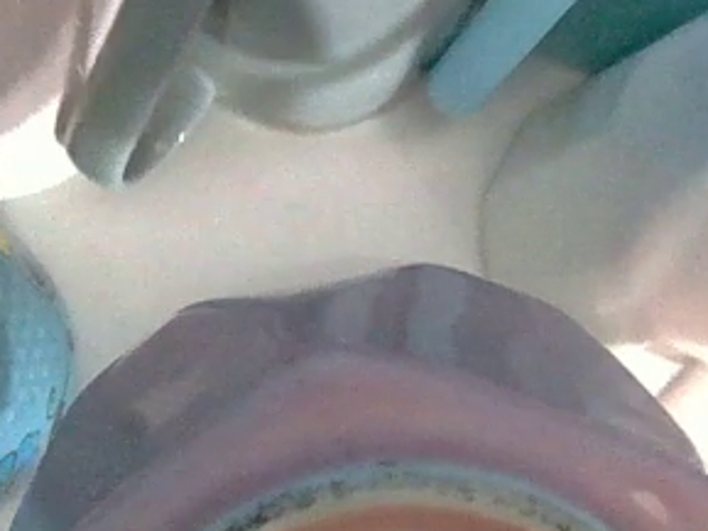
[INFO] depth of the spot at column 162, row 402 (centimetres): 8.2
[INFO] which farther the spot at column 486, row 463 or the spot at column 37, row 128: spot at column 37, row 128
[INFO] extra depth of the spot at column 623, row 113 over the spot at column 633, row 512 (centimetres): 9.0
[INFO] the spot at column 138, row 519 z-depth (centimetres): 7.2
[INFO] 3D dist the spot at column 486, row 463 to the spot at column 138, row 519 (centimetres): 2.7
